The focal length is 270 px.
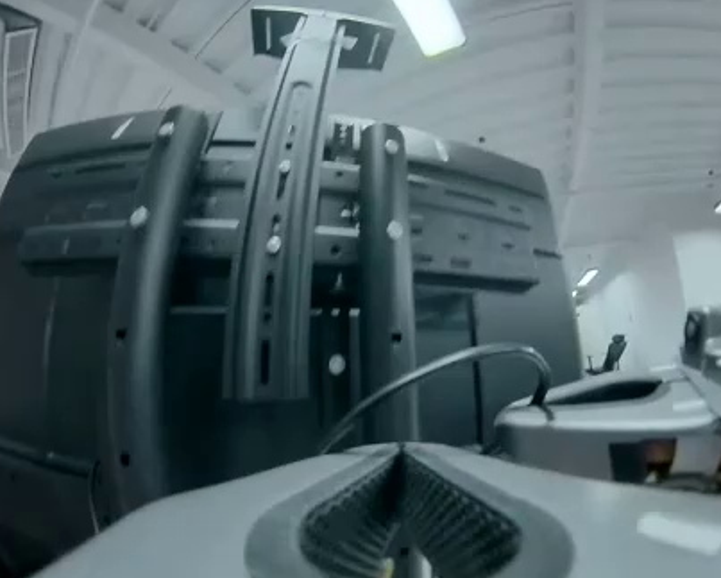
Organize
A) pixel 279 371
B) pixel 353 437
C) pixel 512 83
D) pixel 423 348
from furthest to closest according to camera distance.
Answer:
1. pixel 512 83
2. pixel 423 348
3. pixel 353 437
4. pixel 279 371

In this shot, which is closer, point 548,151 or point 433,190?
point 433,190

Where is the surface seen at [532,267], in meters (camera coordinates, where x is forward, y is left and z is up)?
(0.316, -0.226, 0.032)

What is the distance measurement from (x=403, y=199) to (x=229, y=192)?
6.95 inches

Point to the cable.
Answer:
[435, 367]

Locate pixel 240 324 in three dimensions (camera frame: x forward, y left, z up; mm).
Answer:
(232, 107, -31)

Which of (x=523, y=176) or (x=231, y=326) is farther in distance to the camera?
(x=523, y=176)

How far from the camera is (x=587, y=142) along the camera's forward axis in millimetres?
1484

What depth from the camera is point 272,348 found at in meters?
0.23

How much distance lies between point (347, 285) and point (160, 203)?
190 millimetres

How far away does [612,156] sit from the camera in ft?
5.39

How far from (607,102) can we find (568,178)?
963mm

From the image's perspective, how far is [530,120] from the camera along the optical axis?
1.60 m

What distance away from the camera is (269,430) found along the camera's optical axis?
0.845 feet

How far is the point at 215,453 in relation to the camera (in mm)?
240

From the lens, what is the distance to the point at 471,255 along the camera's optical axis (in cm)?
30.0

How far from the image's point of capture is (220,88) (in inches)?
54.44

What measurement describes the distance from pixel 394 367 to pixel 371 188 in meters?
0.16
